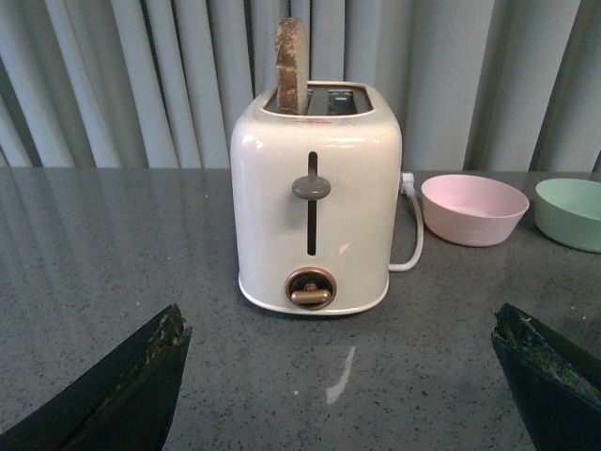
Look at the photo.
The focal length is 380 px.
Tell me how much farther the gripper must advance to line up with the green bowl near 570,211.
10.7 inches.
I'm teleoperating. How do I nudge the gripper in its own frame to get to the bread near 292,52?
Left by 0.6 inches, up by 1.7 inches, forward by 9.7 inches.
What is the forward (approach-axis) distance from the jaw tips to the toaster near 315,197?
4.9 inches.
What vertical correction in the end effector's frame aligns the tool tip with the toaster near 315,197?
Down by 1.0 inches.
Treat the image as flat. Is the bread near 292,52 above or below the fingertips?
Above.
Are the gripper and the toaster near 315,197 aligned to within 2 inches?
Yes.
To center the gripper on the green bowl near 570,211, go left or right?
Right.
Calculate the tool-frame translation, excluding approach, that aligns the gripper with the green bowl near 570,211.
Right by 10.9 inches, down by 4.3 inches.
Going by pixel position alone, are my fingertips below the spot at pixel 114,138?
Yes.
